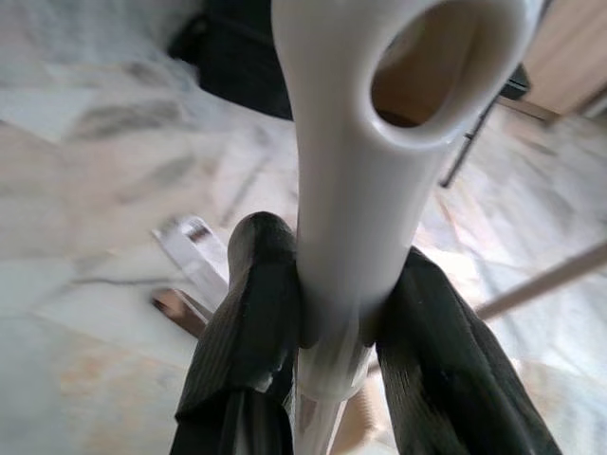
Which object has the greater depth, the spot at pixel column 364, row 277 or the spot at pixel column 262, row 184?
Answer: spot at pixel column 262, row 184
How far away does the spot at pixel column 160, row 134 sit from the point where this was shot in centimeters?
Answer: 94.6
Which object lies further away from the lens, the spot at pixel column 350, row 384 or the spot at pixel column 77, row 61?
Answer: spot at pixel column 77, row 61
